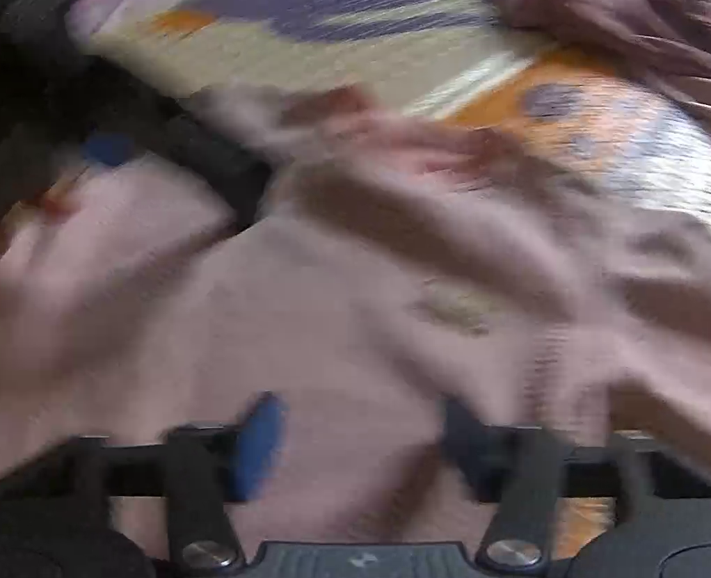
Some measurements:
Depth reading at pixel (112,270)? Give it in millimetres. Leave out the unit.
218
Kindly provide the distance between pixel (42,380) and pixel (522,373). Give it in millimetres. Leave out the unit.
184
Say whether pixel (570,243) sits closer to the lens than pixel (522,373) does. True or false?
False
Determine the distance from pixel (551,440) to pixel (387,266). Give it in millimetres. Leave out the unit.
142
Tell me how much more distant pixel (42,380) is than pixel (551,440). Give it in millimetres. Leave out the unit.
88
How much distance separates the camera from pixel (99,311)? Give it in millimetres. Leave out the unit.
202
Say how far pixel (99,311) is from pixel (570,243). Give it in millimetres. Leave out the unit.
210
